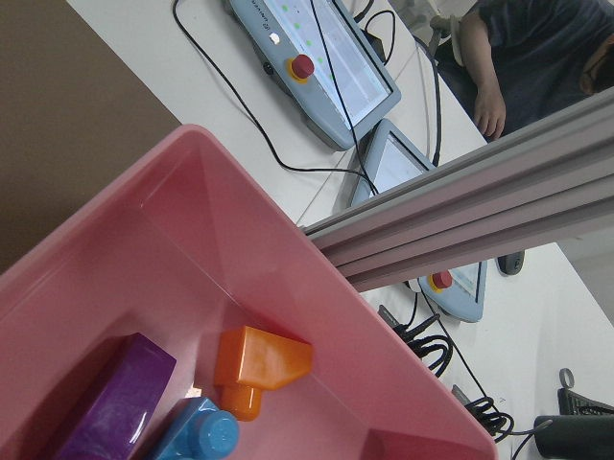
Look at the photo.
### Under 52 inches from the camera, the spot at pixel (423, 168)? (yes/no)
yes

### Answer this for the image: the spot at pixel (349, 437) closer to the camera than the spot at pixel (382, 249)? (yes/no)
no

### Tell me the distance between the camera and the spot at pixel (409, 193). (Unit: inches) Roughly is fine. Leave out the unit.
11

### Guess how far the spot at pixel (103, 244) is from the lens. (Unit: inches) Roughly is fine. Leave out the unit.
11

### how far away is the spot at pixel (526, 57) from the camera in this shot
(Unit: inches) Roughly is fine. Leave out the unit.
48

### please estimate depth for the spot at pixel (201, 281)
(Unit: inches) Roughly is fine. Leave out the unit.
13

